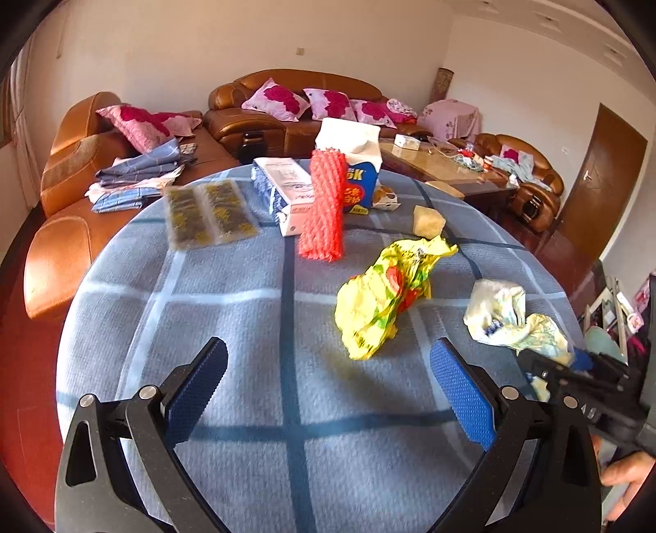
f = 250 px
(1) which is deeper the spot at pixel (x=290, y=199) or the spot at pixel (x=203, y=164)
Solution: The spot at pixel (x=203, y=164) is the farther one.
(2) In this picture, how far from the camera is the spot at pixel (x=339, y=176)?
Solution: It's roughly 22.7 centimeters from the lens.
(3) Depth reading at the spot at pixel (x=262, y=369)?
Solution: About 14.8 centimeters from the camera.
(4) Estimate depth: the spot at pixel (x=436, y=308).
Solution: The camera is 21.3 centimeters from the spot at pixel (x=436, y=308).
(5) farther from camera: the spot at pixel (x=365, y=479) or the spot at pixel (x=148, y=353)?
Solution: The spot at pixel (x=148, y=353) is the more distant one.
